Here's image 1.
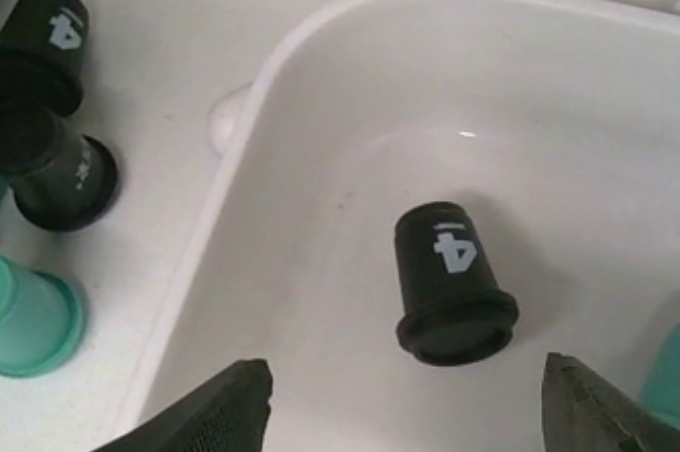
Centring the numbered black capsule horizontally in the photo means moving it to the left.
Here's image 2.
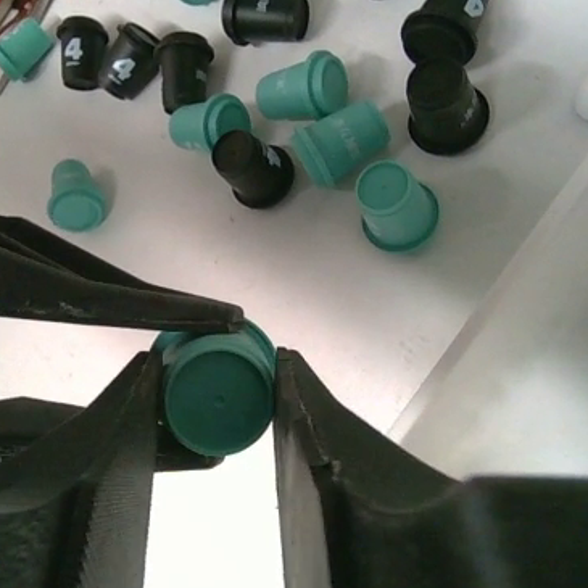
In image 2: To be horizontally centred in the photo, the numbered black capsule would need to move right.
